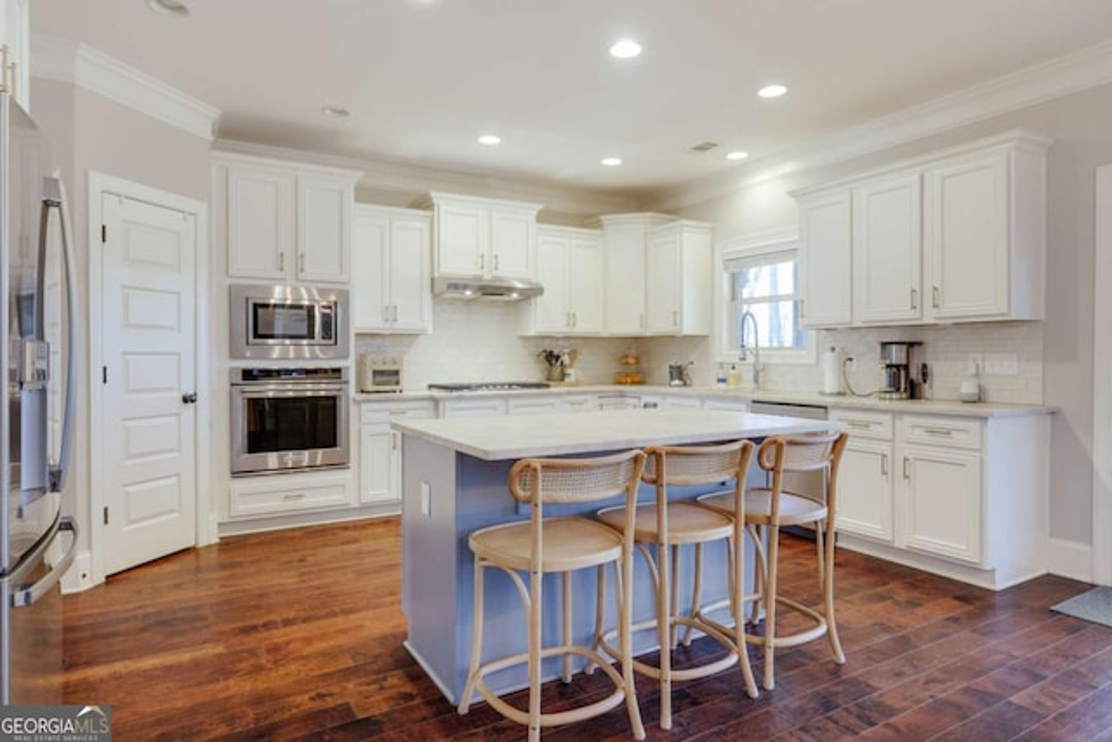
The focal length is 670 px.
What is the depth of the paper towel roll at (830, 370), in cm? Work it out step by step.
Opposite edges: (831, 345), (831, 395)
Physical size ≈ 34.8 cm
Apparent size = 395 - 345 = 50 px
Distance = focal length × physical size / apparent size = 670 × 34.8 / 50 = 466.3 cm
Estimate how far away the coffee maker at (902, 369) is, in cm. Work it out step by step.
Opposite edges: (900, 340), (900, 399)
Physical size ≈ 37.3 cm
Apparent size = 399 - 340 = 59 px
Distance = focal length × physical size / apparent size = 670 × 37.3 / 59 = 423.6 cm
